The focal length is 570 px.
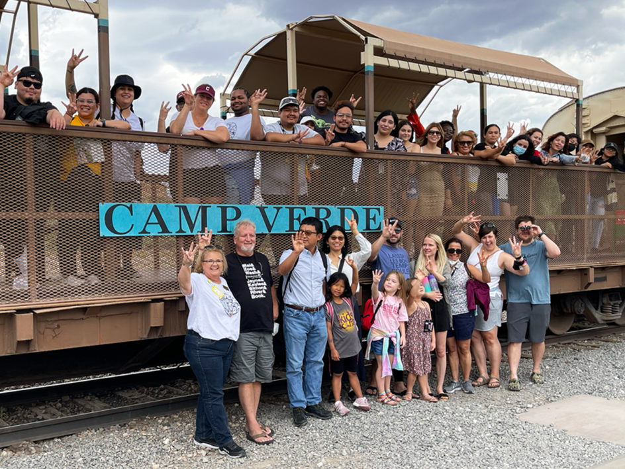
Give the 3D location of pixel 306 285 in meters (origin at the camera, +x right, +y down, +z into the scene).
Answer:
(-0.05, 0.45, 4.95)

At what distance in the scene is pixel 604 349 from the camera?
7.73 m

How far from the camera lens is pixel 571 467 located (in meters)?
3.97

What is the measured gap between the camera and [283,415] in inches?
205

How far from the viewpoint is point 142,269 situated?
4594 mm

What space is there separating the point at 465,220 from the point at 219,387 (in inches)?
130

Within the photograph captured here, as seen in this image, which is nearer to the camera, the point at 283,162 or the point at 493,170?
the point at 283,162

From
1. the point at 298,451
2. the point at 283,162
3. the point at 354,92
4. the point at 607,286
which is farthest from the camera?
the point at 354,92

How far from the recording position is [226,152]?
4.96 metres

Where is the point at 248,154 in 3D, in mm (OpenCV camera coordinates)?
(-570, -717, 5066)

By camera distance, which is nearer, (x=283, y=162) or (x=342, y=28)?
(x=283, y=162)

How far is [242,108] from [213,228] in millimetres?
1638

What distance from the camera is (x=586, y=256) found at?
24.6 feet

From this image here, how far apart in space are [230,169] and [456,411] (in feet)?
9.87

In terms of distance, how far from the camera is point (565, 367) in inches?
270

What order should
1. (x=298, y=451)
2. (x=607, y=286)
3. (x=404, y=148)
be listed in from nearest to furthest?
(x=298, y=451), (x=404, y=148), (x=607, y=286)

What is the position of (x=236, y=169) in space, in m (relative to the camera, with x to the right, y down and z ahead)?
(-0.67, -0.57, 5.02)

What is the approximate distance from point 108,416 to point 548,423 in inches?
149

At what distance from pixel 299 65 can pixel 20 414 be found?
5.66 meters

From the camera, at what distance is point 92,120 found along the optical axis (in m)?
4.73

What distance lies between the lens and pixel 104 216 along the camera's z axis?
4.38 meters

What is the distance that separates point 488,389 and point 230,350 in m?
3.07

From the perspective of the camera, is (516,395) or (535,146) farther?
(535,146)
